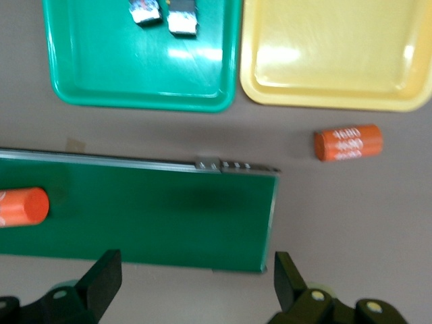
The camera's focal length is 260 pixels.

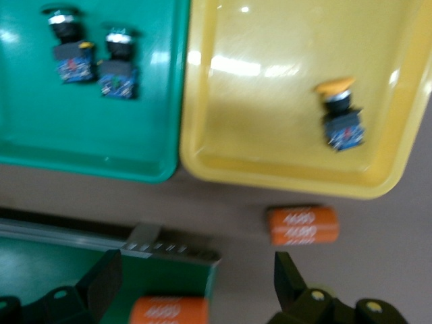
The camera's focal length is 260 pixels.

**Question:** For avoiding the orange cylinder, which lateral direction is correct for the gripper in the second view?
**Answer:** Left

